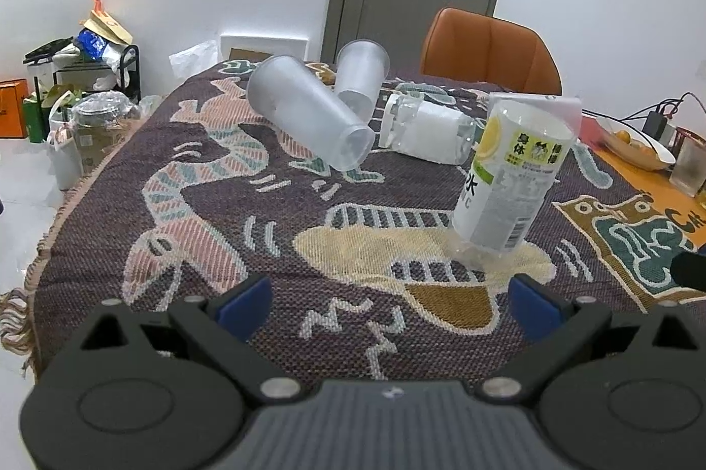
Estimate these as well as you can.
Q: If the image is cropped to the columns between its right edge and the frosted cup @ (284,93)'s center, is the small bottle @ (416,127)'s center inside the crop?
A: Yes.
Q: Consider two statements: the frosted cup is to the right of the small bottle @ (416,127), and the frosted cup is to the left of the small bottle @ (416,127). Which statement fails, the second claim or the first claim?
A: The first claim.
